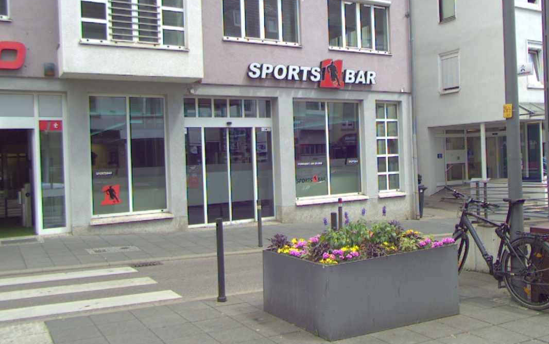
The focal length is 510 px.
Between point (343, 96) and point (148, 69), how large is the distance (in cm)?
624

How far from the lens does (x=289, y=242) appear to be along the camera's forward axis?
10255 mm

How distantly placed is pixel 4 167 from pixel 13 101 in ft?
28.7

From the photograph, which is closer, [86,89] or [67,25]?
[67,25]

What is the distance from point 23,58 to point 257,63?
552 centimetres

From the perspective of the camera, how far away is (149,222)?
476 inches

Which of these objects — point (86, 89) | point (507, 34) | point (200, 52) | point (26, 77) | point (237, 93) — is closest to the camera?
point (507, 34)

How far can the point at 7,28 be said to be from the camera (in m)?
10.5

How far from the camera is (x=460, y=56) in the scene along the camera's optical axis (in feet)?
66.2

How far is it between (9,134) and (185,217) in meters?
9.64

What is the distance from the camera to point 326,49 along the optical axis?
14.5 m

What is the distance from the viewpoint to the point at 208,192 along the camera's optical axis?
13353 mm

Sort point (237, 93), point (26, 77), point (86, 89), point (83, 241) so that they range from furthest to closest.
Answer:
point (237, 93) > point (86, 89) > point (26, 77) > point (83, 241)

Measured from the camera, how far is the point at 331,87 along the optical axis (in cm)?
1460

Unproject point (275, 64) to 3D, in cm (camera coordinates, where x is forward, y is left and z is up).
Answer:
(1357, -4, 278)

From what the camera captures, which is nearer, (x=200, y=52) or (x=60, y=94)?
(x=60, y=94)

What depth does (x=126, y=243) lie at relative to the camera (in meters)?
9.92

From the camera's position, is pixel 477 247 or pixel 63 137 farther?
pixel 63 137

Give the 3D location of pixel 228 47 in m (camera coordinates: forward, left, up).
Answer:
(12.91, 1.16, 3.07)

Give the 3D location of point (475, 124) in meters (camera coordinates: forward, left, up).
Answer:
(22.79, -9.10, 2.10)

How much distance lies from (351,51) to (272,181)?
443cm

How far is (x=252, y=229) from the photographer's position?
1224 cm

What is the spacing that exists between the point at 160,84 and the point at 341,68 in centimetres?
536
